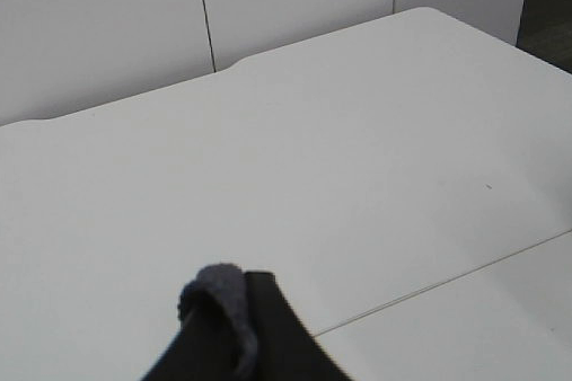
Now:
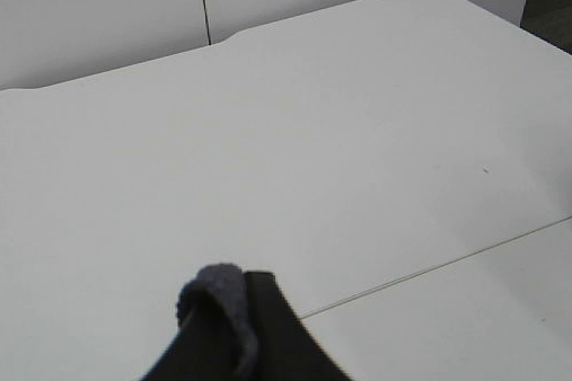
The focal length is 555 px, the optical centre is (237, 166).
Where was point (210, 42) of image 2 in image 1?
[215, 69]
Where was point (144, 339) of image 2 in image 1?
hidden
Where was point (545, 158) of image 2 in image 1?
[546, 173]
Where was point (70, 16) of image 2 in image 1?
[80, 48]
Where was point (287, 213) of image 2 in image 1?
[297, 233]
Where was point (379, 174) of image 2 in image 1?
[385, 192]
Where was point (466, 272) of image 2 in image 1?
[474, 285]
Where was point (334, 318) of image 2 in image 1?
[347, 334]
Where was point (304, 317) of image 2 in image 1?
[318, 334]
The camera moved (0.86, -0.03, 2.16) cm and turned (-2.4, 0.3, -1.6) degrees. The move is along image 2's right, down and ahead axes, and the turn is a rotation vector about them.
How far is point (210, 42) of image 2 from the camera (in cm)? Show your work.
In image 1: (215, 69)
Lens distortion: small
With the camera's turn undone = (215, 69) rotated by (2.4, -0.3, 1.6) degrees = (215, 44)
Parallax in x = 215 - 210 = 5 px, too small to triangulate
Estimated depth ~ 102.3 cm
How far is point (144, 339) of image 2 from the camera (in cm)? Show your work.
In image 1: hidden, so can't triangulate
Estimated depth ~ 51.9 cm
